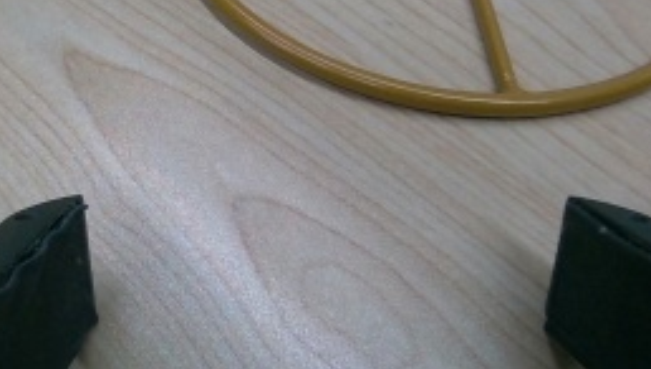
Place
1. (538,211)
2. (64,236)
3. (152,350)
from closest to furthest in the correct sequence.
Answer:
(64,236) → (152,350) → (538,211)

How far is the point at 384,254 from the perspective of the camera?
0.351 feet

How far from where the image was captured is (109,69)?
0.122 m

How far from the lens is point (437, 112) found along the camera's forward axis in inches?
4.89

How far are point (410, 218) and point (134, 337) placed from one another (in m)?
0.057

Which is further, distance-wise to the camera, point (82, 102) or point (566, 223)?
point (82, 102)

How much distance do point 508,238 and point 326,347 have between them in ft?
0.138

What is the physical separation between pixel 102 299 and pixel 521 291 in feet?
0.255

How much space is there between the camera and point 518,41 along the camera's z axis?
5.36 inches

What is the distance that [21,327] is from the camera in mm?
63

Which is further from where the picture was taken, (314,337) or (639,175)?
(639,175)

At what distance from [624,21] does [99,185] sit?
13.0cm

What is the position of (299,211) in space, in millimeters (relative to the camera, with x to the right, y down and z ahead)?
(-6, 5, 110)

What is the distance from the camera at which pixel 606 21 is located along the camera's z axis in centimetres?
14.2

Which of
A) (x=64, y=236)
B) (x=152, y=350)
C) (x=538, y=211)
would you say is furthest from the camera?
(x=538, y=211)

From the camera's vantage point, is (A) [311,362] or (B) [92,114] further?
(B) [92,114]

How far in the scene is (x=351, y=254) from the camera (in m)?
0.106

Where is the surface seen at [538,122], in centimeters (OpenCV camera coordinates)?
(4.6, -1.3, 12.5)

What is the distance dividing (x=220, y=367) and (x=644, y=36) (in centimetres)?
12.5

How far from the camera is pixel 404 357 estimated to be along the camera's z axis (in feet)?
0.321

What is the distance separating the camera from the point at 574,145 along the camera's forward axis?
0.123 meters

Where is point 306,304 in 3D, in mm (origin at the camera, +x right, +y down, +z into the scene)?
(-4, 22, 101)
